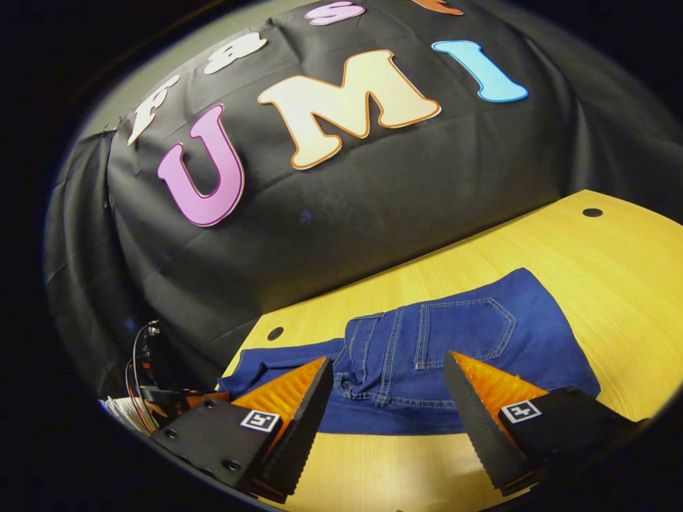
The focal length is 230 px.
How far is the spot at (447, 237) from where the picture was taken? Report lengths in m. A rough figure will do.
0.53 m.
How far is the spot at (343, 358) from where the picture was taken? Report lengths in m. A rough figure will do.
0.33 m.
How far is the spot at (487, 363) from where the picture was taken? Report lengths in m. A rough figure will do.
0.18 m.
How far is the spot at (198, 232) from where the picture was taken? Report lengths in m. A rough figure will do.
0.59 m.
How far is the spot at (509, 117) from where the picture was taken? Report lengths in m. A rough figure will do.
0.36 m.
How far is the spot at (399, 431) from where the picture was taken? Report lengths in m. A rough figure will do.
0.17 m.
